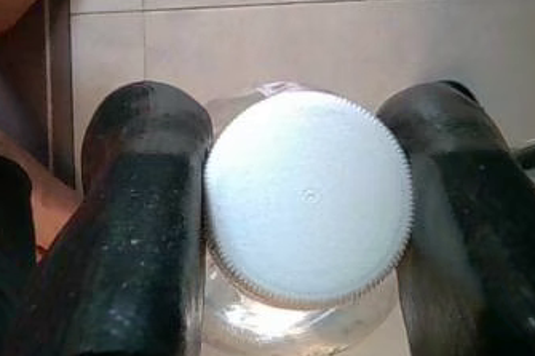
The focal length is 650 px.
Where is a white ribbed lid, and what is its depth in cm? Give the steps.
Pixel: (307, 187)
Edges: (308, 91), (308, 307)
Apparent size = 307 - 91 = 216 px
Actual size ~ 2.7 cm
Depth = focal length * actual size / apparent size = 650 * 2.7 / 216 = 8.1 cm
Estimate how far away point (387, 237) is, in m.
0.079
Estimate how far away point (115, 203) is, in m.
0.069
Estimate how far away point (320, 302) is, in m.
0.076
